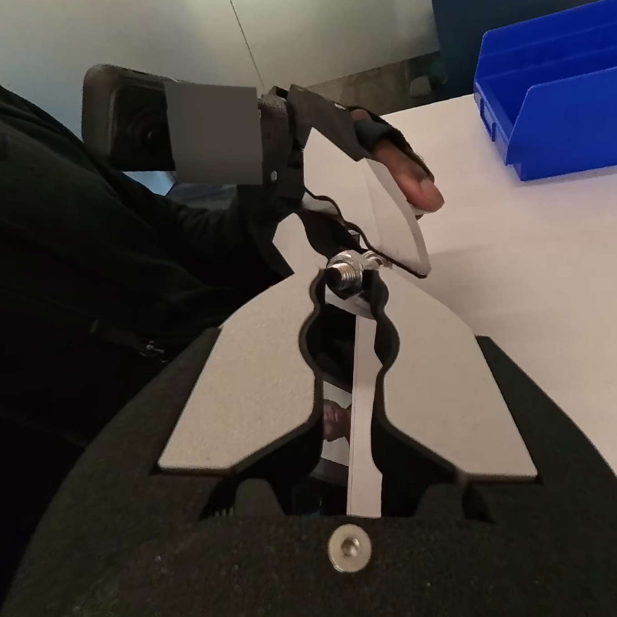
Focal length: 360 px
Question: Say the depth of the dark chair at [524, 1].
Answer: Approx. 32.7 inches

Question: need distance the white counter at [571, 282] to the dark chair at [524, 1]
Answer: Approx. 39.6 inches

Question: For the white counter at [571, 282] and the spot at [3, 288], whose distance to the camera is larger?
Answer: The white counter at [571, 282]

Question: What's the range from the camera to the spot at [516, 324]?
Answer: Approx. 10.2 inches

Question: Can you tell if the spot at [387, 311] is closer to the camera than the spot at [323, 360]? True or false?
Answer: True

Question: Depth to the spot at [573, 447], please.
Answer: Approx. 2.4 inches

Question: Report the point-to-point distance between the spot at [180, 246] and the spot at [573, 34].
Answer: Approx. 20.9 inches

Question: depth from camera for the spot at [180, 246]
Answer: Approx. 15.2 inches

